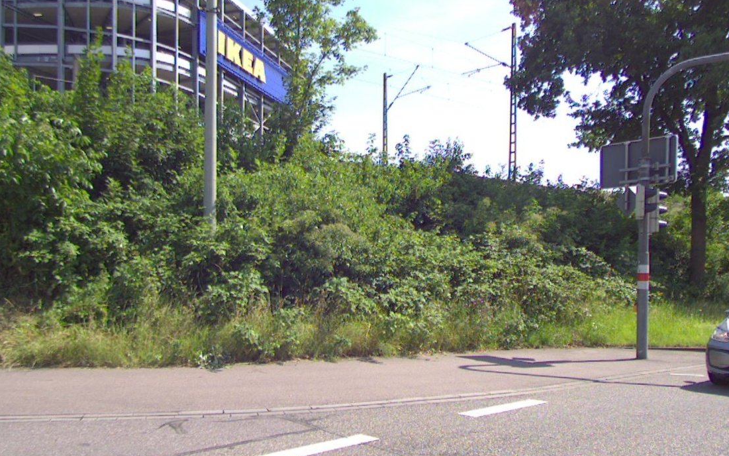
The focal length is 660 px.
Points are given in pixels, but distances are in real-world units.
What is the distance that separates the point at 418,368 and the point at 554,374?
2.05 meters

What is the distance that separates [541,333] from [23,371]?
10.3 metres

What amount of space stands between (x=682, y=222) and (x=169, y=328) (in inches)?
1243

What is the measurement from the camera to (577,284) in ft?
52.3

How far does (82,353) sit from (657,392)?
817 centimetres

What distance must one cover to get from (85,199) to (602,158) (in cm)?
1042

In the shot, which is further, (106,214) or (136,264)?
(106,214)

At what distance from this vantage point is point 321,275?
1256cm

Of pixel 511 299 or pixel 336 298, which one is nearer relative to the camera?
pixel 336 298

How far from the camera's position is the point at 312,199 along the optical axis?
13373mm

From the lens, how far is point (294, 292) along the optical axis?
481 inches

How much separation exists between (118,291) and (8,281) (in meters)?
2.84

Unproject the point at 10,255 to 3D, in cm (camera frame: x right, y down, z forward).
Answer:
(-672, 49, 1205)

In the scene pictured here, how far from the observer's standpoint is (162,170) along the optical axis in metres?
16.3

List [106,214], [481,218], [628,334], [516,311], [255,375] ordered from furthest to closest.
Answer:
1. [481,218]
2. [628,334]
3. [516,311]
4. [106,214]
5. [255,375]

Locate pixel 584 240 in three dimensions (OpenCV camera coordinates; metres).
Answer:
(6.95, 0.39, 21.37)

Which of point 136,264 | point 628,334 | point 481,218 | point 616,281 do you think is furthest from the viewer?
point 481,218

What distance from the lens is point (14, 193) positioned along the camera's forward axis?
12.5 m

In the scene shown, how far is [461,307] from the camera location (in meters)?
13.8

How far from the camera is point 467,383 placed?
9.16 meters

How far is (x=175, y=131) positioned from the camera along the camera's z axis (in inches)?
717

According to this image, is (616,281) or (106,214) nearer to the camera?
(106,214)

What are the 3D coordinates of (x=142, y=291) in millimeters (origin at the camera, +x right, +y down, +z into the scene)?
(-3836, 1044, 11030)
